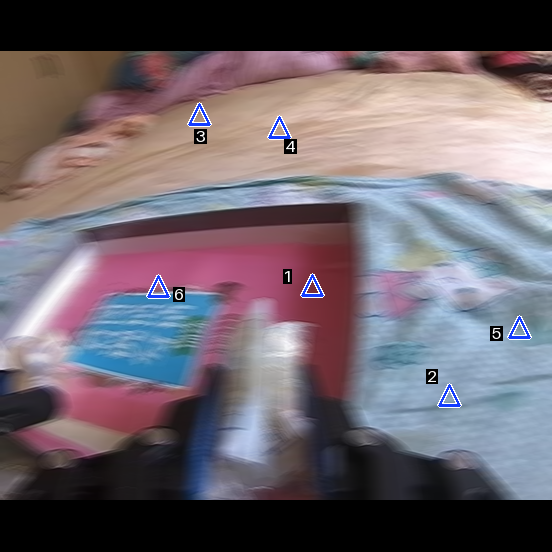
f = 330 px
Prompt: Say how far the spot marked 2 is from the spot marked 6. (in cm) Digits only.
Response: 24.1

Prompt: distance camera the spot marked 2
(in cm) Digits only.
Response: 14.9

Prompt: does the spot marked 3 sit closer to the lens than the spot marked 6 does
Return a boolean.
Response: false

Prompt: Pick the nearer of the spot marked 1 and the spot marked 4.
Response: spot marked 1

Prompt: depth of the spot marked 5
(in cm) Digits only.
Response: 16.6

